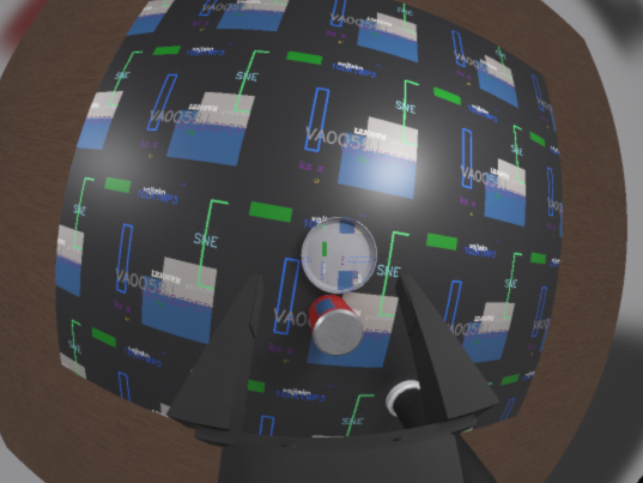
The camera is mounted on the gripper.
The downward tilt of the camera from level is 84°.
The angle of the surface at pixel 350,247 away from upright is 90°.
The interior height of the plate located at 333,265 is 1.4 centimeters.
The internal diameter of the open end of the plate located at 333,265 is 13.2 centimeters.
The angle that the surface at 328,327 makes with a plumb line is 90°.
